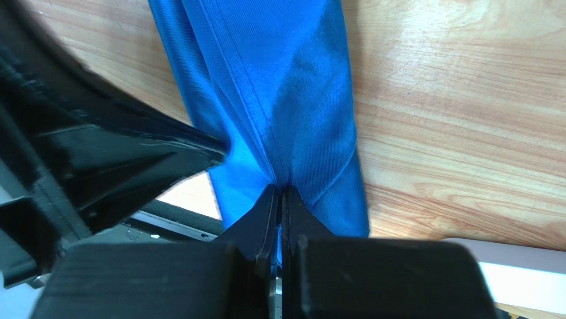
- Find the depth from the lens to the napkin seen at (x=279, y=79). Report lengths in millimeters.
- About 139 millimeters.
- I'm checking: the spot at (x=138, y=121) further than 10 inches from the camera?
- Nope.
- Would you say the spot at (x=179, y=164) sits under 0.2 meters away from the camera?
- Yep.
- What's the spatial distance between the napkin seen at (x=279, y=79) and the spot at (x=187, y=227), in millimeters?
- About 151 millimeters.
